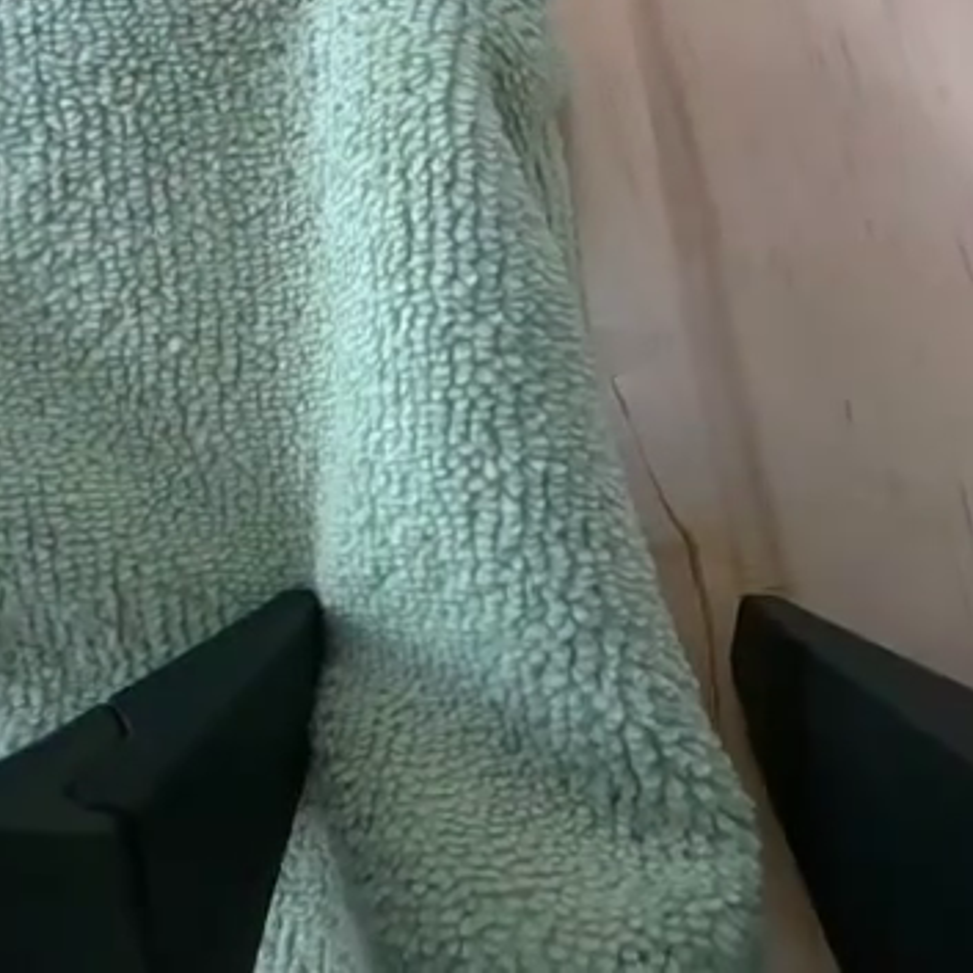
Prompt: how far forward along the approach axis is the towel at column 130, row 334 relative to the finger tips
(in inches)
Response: roughly 0.4 in

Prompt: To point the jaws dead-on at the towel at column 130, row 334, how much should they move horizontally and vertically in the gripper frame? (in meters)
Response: left 0.051 m, up 0.036 m

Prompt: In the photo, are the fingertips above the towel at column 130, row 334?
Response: no

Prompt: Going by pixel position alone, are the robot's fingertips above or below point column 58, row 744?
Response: above

